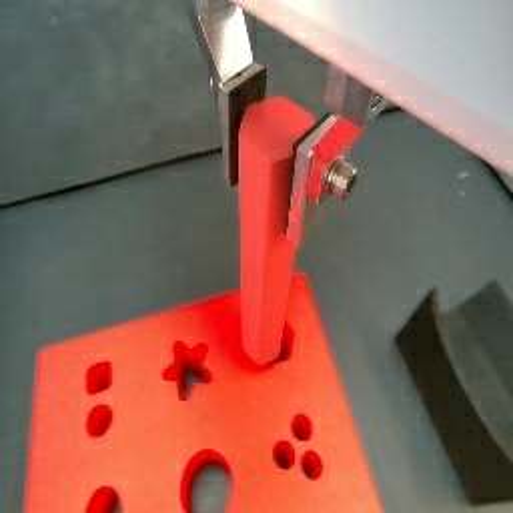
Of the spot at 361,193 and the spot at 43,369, the spot at 43,369 is higher.
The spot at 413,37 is 10.2 in above the table.
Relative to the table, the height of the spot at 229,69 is 8.6 in.
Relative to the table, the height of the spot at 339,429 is 1.9 in.
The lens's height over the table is 11.5 in.
